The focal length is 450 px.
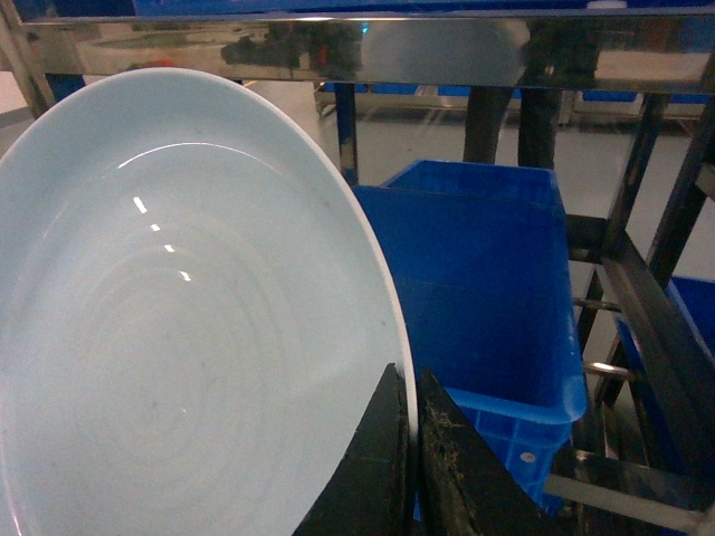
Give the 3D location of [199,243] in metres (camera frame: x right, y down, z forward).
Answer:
(-0.048, -0.010, 0.131)

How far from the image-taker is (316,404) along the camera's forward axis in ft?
0.359

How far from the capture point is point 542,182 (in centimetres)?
106.5

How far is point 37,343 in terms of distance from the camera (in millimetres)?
150

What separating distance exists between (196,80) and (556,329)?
0.391 metres

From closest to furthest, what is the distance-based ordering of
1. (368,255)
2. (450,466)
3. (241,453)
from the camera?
(450,466) → (368,255) → (241,453)

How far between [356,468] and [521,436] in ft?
0.985

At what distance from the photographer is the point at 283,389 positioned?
0.114 meters

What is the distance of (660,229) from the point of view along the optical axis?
972 mm

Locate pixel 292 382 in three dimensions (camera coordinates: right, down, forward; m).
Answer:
(-0.018, 0.026, 0.113)

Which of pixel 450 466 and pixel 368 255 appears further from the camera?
pixel 368 255

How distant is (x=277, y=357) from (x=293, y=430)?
0.060ft

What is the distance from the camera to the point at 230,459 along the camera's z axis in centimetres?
11.8

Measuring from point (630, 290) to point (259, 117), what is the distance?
95.1cm

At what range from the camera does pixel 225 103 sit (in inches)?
4.33

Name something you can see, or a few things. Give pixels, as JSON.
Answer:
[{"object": "blue tray", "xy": [480, 290]}]

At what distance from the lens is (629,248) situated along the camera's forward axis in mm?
965

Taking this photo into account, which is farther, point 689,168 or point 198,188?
point 689,168
